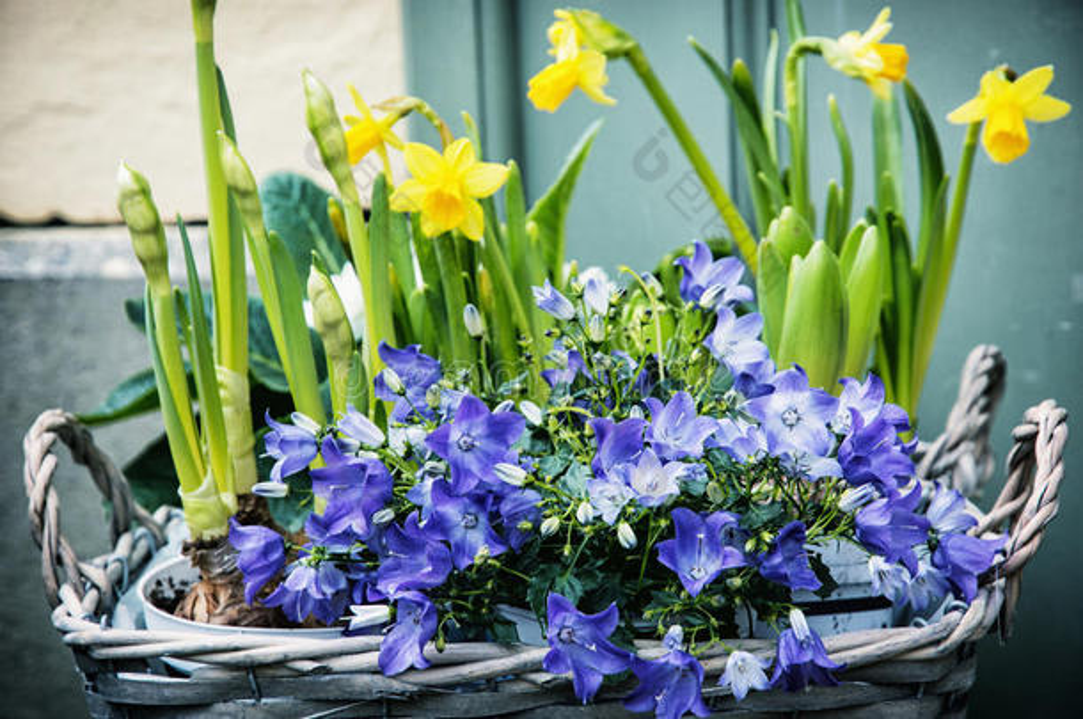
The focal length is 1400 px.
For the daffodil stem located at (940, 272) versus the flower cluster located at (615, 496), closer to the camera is the flower cluster.
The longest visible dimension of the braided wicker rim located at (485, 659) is 39 centimetres.
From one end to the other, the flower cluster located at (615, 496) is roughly 27 centimetres.
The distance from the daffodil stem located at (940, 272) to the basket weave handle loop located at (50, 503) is 43 centimetres.
